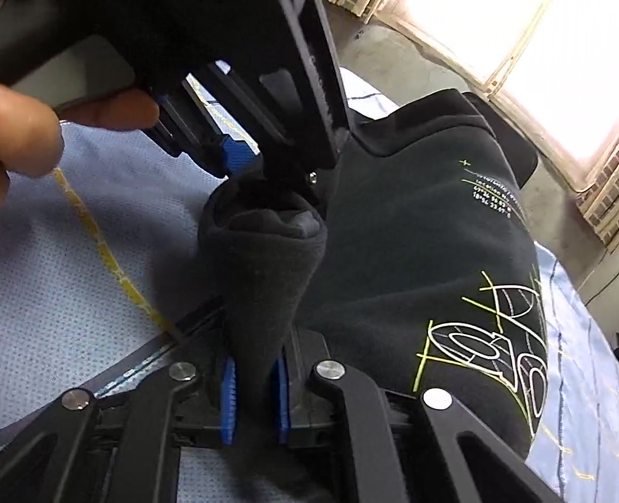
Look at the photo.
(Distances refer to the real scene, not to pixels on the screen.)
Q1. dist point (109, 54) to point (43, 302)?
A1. Just about 9.3 cm.

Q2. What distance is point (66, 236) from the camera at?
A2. Approximately 12.1 cm.

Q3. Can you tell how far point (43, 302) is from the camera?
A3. I'd say 9.9 cm.

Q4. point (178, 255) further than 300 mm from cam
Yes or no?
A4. No

